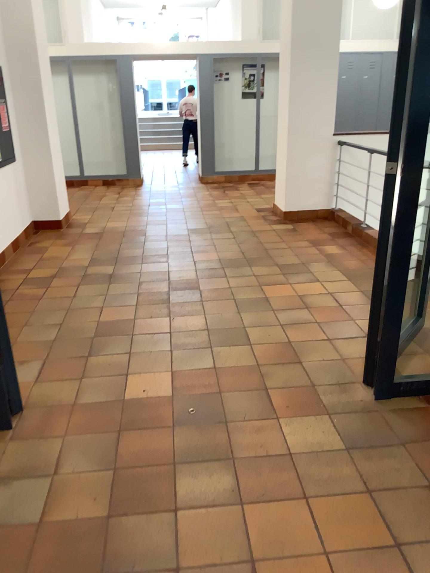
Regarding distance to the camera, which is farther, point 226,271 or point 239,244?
point 239,244

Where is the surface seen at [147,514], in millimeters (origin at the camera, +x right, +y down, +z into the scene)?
(-248, 878, 1783)

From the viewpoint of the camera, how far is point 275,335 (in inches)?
123

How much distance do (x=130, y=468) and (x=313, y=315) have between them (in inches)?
71.5

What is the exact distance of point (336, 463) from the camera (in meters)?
2.02

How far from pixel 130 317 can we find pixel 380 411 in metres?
1.82

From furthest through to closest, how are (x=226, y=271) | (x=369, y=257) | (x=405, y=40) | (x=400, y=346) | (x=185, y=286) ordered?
(x=369, y=257) → (x=226, y=271) → (x=185, y=286) → (x=400, y=346) → (x=405, y=40)

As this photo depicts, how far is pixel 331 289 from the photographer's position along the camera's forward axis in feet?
12.6

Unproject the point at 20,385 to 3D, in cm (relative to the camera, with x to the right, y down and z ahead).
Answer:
(-102, 55, 251)

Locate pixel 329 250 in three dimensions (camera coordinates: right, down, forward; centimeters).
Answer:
(114, -29, 473)

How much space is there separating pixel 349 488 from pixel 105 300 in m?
2.40

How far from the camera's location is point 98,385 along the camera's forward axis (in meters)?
2.60

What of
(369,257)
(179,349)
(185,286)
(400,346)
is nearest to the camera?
(400,346)

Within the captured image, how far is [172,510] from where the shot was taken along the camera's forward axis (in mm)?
1803

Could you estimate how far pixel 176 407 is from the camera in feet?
7.90

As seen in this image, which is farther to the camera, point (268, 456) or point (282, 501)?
point (268, 456)

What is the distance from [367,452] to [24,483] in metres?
1.45

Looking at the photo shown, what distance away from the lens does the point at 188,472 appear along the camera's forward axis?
199cm

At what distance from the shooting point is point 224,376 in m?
2.67

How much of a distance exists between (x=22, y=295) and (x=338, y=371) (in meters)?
2.57

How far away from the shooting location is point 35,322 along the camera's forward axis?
3.38 metres

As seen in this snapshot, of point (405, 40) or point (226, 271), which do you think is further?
point (226, 271)

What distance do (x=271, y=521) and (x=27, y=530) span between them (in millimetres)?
891
